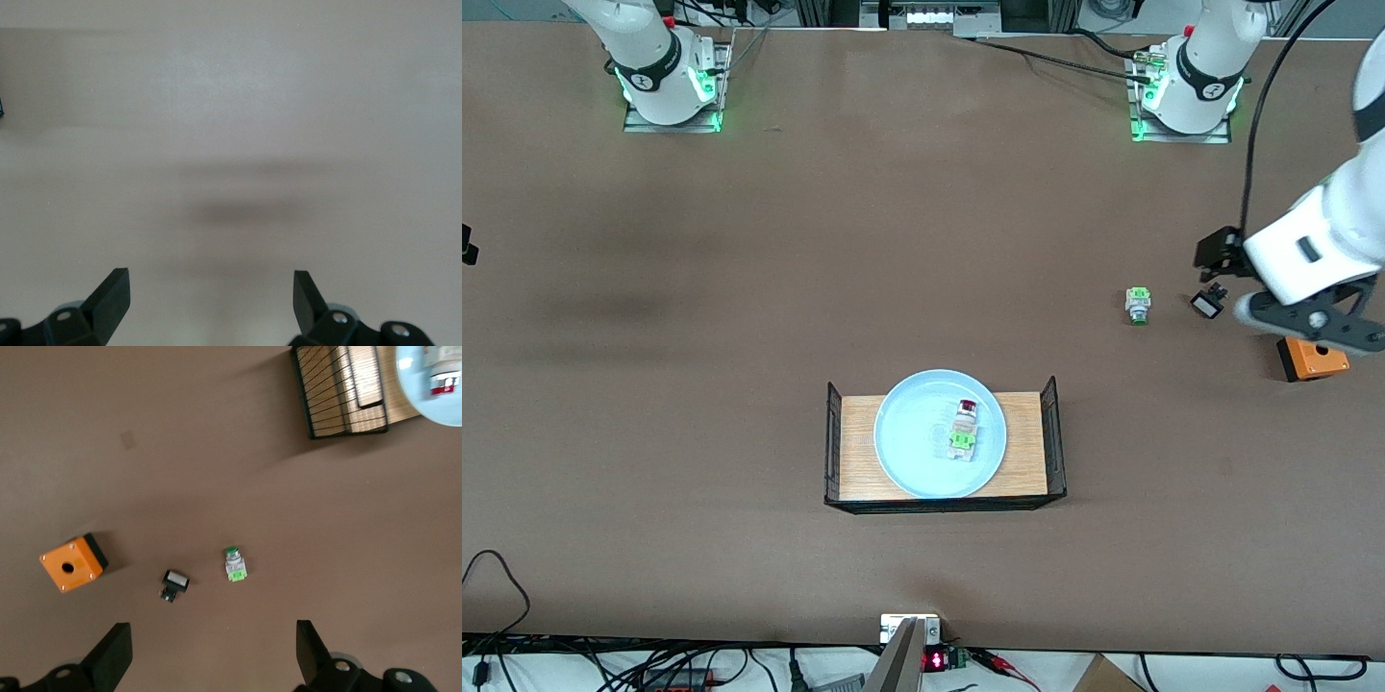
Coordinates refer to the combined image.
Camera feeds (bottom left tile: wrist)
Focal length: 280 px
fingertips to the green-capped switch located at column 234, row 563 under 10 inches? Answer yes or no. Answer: no
